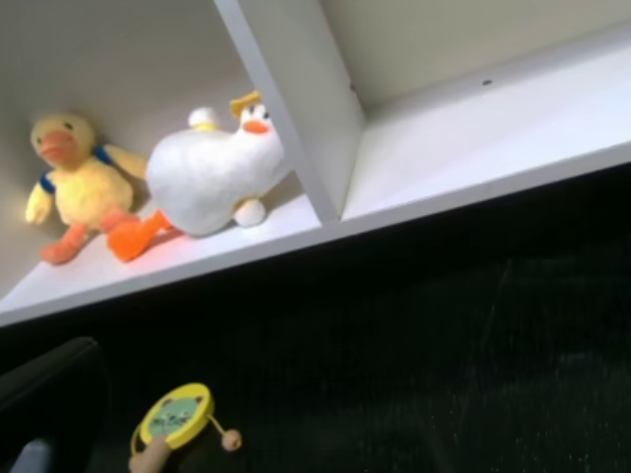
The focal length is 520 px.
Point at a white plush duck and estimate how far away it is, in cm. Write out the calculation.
Location: (217, 168)
Edges: (176, 133), (207, 233)
Apparent size = √((207 - 176)² + (233 - 133)²) = 105 px
Physical size ≈ 7.3 cm
Depth = focal length · physical size / apparent size = 520 · 7.3 / 105 = 36.2 cm
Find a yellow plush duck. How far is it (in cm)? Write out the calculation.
Location: (87, 184)
Edges: (81, 247), (89, 124)
Apparent size = √((89 - 81)² + (247 - 124)²) = 123 px
Physical size ≈ 10.9 cm
Depth = focal length · physical size / apparent size = 520 · 10.9 / 123 = 46.1 cm
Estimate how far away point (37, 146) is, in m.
0.44
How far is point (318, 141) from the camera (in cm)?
33.6
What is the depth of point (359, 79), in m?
0.49
